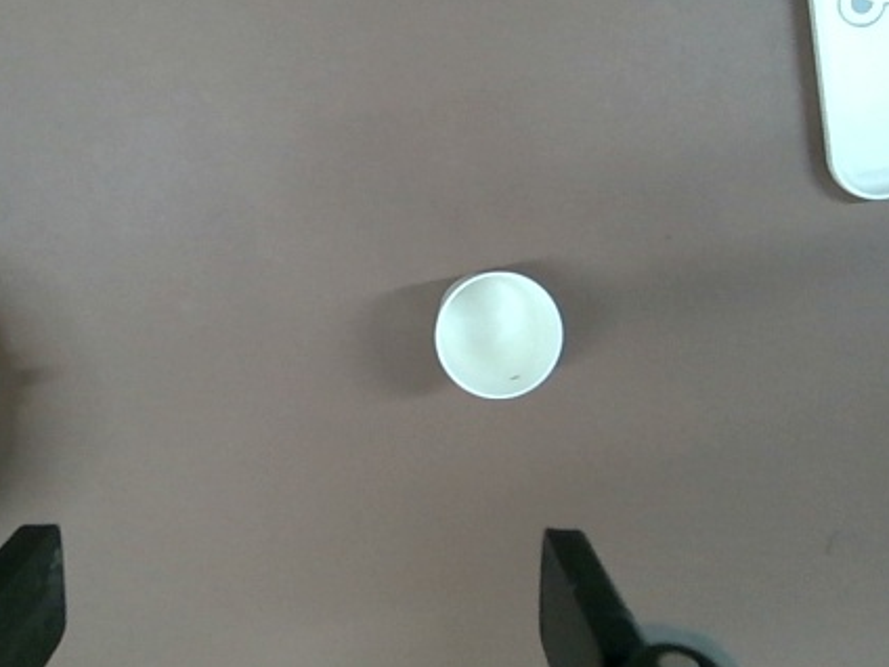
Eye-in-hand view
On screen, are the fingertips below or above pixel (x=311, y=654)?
Above.
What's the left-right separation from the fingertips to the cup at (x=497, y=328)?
98 mm right.
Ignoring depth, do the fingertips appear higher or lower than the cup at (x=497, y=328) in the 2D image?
Lower.
